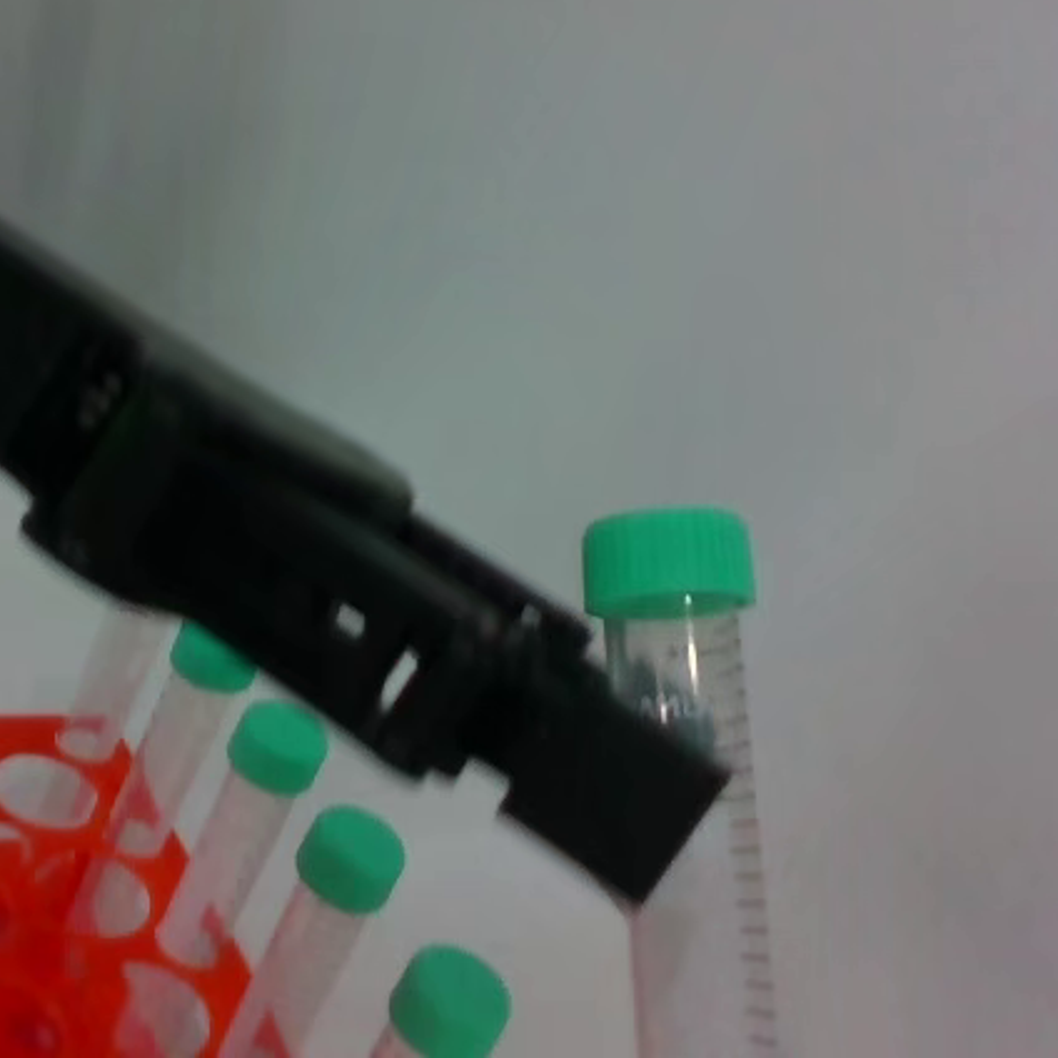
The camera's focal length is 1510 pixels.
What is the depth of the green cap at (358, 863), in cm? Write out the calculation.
True size ≈ 2.0 cm
Edge pixels: (305, 837), (394, 881)
Apparent size = √((394 - 305)² + (881 - 837)²) = 99 px
Distance from the camera = focal length · true size / apparent size = 1510 · 2.0 / 99 = 30.5 cm
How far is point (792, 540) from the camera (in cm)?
51.4
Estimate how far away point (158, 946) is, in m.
0.357
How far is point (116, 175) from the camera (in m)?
0.901
